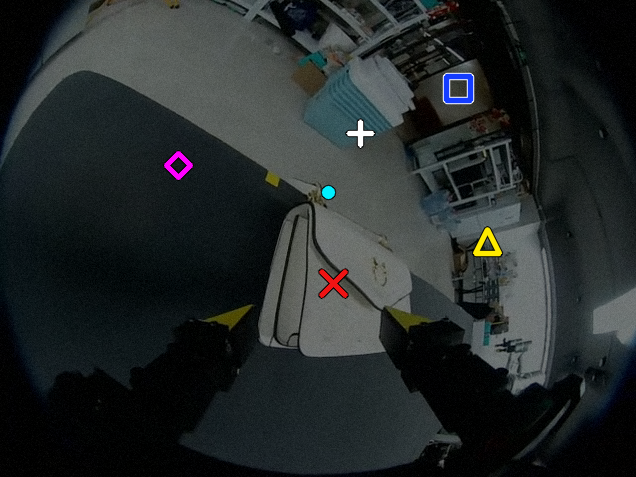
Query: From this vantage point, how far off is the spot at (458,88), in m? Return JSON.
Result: {"estimate_m": 3.35}
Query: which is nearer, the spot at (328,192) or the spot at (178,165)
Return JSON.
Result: {"estimate": "spot at (178,165)"}
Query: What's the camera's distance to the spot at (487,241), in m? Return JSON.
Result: {"estimate_m": 4.55}
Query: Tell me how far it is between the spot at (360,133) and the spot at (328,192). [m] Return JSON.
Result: {"estimate_m": 0.56}
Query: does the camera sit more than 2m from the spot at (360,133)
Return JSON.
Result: {"estimate": false}
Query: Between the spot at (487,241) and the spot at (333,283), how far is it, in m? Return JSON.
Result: {"estimate_m": 6.50}
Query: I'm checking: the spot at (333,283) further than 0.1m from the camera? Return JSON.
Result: {"estimate": true}
